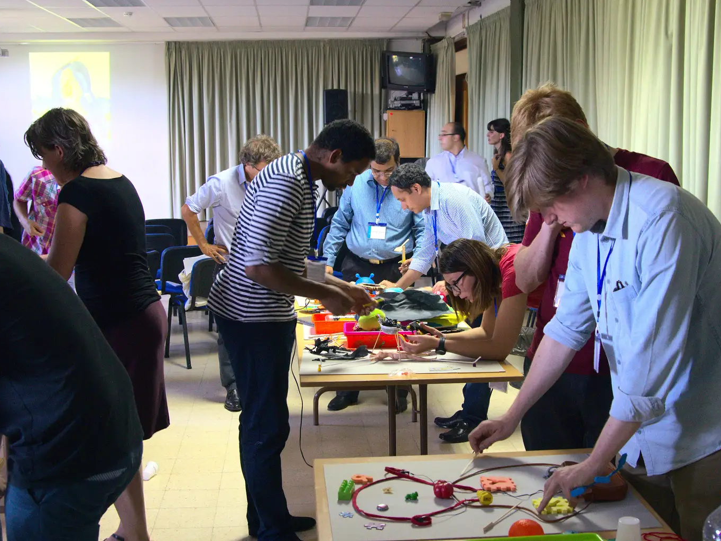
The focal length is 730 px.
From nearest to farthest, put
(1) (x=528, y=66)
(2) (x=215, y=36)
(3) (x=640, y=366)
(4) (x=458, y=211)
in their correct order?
(3) (x=640, y=366), (4) (x=458, y=211), (1) (x=528, y=66), (2) (x=215, y=36)

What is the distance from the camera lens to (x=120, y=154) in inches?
400

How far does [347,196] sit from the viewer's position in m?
4.80

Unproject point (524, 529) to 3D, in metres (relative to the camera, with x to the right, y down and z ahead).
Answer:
(0.29, 0.45, 1.27)

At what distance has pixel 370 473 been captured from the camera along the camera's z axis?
156cm

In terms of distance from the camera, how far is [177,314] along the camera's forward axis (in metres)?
6.97

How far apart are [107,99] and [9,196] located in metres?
7.30

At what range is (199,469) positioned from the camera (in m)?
3.42

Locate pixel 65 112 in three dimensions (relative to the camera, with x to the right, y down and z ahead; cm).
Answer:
(-92, -49, 227)

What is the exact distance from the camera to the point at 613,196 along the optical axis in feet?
4.25

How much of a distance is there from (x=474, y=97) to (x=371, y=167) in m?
3.65

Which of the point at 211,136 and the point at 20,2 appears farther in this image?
the point at 211,136

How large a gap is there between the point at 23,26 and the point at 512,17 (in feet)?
20.0

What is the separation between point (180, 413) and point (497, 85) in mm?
4736

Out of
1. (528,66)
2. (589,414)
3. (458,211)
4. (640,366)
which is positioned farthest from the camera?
(528,66)

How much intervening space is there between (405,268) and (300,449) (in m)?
1.29

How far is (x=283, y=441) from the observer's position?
2.46 meters

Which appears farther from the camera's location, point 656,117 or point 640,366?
point 656,117

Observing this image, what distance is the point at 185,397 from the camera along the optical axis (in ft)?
14.9

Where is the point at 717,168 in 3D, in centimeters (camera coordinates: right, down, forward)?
(171, -49, 345)

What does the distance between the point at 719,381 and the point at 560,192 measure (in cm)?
44

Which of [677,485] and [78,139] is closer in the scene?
[677,485]

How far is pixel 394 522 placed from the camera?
53.4 inches
